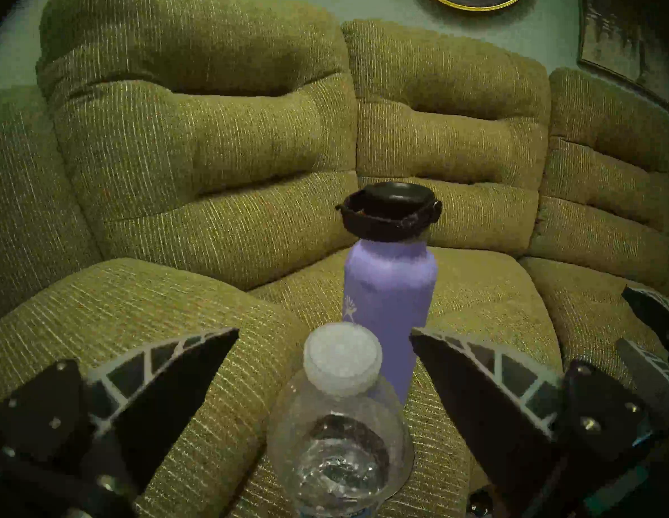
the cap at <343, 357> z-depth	93 mm
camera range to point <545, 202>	872 mm
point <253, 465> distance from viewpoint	225 mm
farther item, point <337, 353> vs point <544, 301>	point <544, 301>
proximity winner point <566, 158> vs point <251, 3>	point <251, 3>
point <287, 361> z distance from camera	269 mm
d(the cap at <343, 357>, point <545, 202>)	1089 mm
